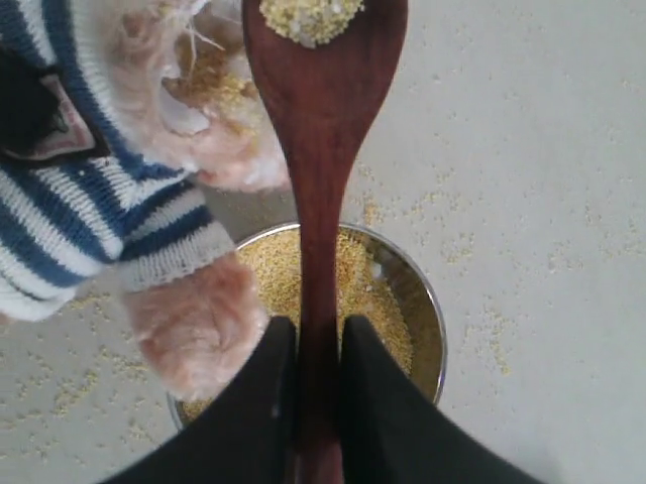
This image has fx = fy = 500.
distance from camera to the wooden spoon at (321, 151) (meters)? roughly 0.107 meters
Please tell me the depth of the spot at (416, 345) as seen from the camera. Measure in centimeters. roughly 27.4 centimeters
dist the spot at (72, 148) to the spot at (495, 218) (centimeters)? roughly 25.9 centimeters
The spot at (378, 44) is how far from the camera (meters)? roughly 0.111 meters
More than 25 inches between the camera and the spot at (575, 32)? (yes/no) no
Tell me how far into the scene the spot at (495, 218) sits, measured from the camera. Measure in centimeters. roughly 32.9 centimeters
